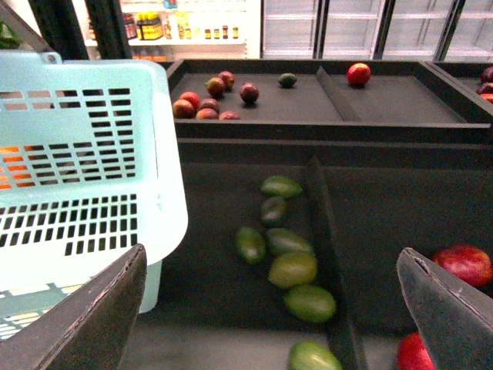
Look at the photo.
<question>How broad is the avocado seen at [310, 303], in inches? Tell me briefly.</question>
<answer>The width across the avocado seen at [310, 303] works out to 2.2 inches.</answer>
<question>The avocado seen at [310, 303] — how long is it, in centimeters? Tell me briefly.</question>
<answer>From one end to the other, the avocado seen at [310, 303] is roughly 7.9 centimeters.</answer>
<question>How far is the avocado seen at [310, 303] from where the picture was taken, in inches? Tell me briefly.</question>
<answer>The depth of the avocado seen at [310, 303] is 18.4 inches.</answer>
